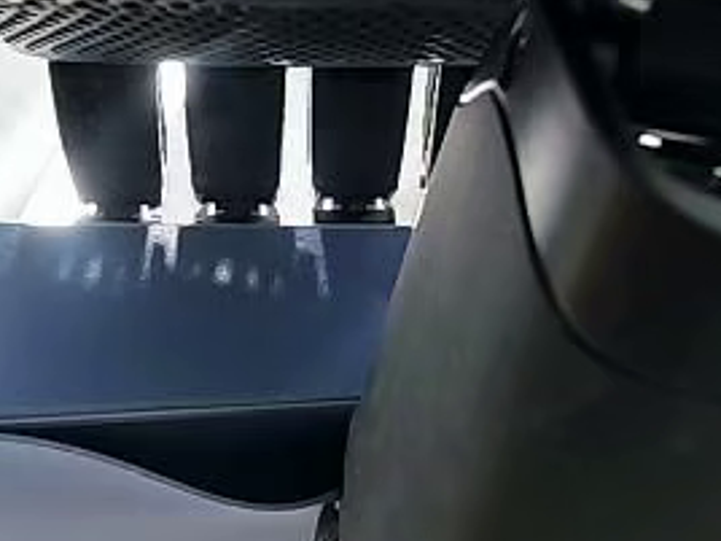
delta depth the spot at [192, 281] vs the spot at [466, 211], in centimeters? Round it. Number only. 4
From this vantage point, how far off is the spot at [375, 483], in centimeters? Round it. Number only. 9
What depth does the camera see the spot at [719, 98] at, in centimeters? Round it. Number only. 6
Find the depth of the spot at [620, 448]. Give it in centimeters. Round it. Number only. 7
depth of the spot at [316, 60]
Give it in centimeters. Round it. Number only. 9
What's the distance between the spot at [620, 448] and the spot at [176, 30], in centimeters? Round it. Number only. 5
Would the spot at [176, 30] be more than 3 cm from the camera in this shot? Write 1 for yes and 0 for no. 1
